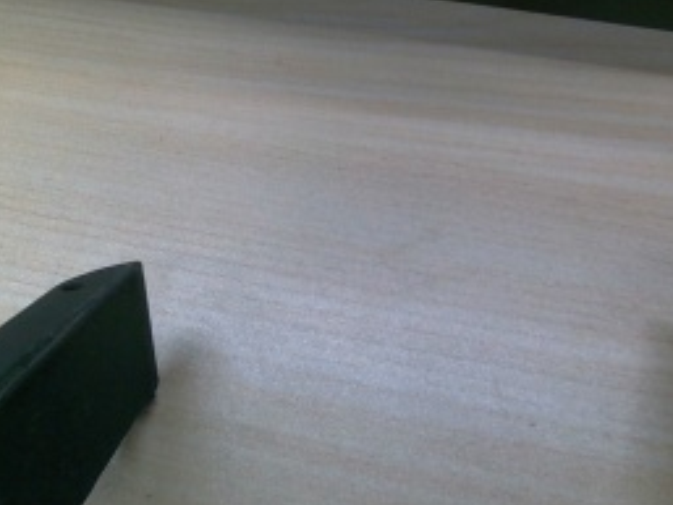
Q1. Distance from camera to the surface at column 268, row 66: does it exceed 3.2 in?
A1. yes

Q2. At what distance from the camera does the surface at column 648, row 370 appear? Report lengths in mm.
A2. 97 mm

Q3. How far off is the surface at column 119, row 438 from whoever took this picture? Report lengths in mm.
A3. 78 mm

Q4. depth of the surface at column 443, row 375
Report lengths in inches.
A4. 3.9 in

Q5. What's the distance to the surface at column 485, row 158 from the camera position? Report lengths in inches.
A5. 4.6 in

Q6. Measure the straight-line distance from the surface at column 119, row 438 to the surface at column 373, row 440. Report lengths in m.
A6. 0.039 m

